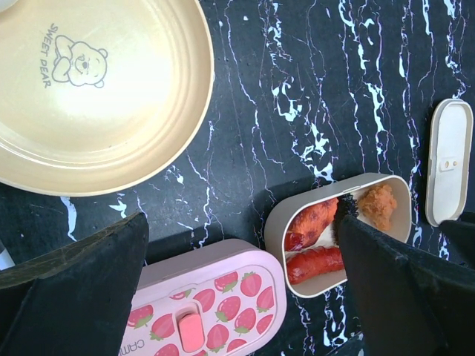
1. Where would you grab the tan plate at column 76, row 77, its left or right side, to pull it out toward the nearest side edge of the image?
Left.
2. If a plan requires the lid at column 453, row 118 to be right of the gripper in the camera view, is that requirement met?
Yes.
